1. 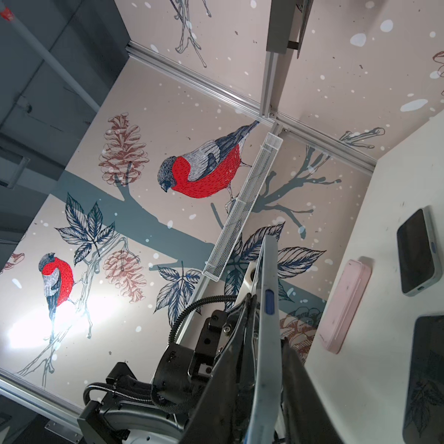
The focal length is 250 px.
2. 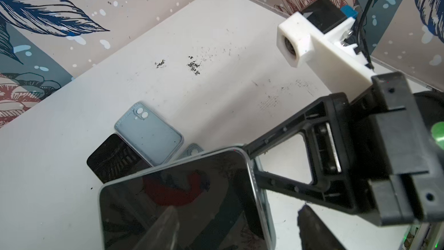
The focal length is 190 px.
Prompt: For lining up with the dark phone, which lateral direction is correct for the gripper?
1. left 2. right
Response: 1

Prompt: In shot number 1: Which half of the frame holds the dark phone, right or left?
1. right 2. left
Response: 1

